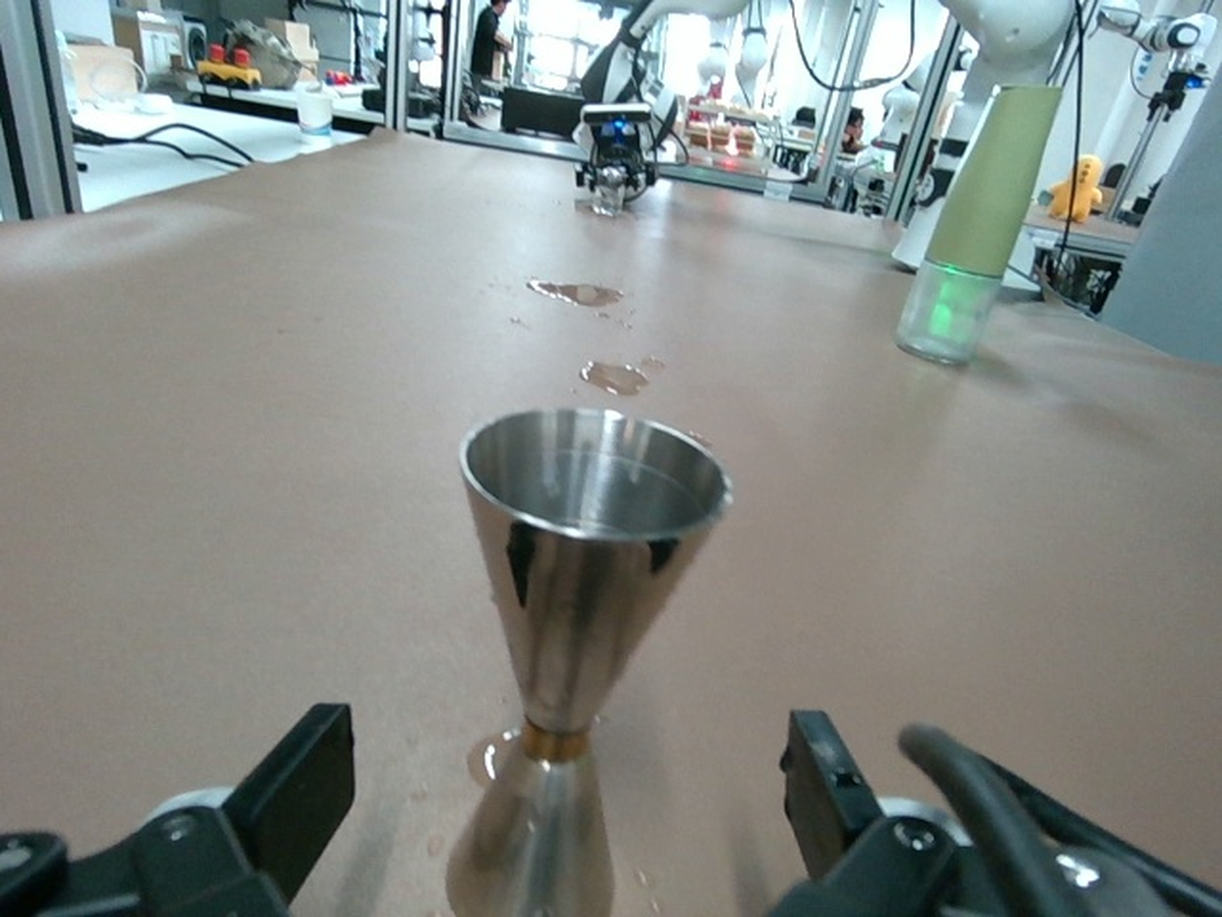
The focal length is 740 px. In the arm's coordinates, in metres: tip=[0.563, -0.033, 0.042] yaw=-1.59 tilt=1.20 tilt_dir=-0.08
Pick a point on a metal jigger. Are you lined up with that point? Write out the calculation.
Metal jigger: pixel (596, 505)
Where the gripper would land if lowered straight down: (570, 747)
Gap right in the picture ~ -0.001 m
Gap up in the picture ~ 0.012 m
Picture right, in the arm's axes = (cos(yaw), sin(yaw)) = (cos(-1.59), sin(-1.59)) = (-0.019, -1.000)
Picture up, in the arm's axes = (-sin(yaw), cos(yaw)) = (1.000, -0.019)
Move = gap right * picture right + gap up * picture up = -0.001 * (-0.019, -1.000) + 0.012 * (1.000, -0.019) = (0.012, 0.001) m
New position = tip + move = (0.563, -0.033) + (0.012, 0.001) = (0.575, -0.032) m
Length of the move = sqrt(0.012**2 + 0.001**2) = 0.012 m
Lined up (within 0.02 m)? 0.012 < 0.02, so yes
